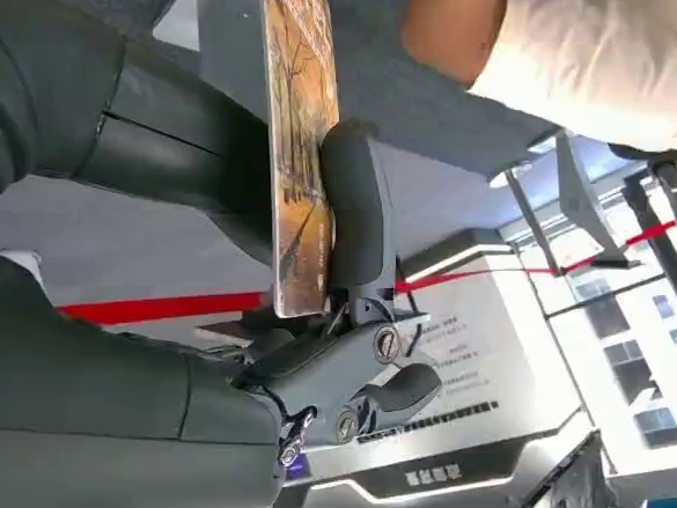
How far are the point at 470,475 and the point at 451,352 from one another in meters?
1.101

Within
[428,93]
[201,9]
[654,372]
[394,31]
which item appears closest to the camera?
[201,9]

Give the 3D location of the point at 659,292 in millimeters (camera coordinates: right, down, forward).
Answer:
(2833, 337, 4404)

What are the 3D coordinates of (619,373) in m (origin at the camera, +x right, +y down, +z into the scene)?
(2.529, 1.072, 4.490)

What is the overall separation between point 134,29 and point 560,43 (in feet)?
3.956

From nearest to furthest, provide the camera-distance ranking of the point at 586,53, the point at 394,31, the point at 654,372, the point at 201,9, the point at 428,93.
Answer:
the point at 586,53 → the point at 201,9 → the point at 394,31 → the point at 428,93 → the point at 654,372

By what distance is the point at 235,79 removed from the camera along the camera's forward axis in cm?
123.0

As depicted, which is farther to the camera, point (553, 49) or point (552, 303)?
point (552, 303)

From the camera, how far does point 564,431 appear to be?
428.1cm

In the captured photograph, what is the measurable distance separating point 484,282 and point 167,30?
12.983ft

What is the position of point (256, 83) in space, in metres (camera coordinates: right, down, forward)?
(-0.206, -0.428, 1.254)

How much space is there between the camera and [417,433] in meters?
4.832

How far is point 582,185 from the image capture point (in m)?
2.886

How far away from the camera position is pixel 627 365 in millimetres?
4472

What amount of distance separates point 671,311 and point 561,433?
1.432m

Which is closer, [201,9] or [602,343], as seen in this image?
[201,9]

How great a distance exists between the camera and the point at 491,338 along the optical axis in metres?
4.622

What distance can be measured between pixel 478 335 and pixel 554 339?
0.802m

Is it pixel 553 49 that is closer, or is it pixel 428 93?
pixel 553 49

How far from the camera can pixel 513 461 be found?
172.45 inches

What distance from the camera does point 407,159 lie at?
2.845m

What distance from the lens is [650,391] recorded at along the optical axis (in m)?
4.342

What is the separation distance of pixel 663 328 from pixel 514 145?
245.4cm
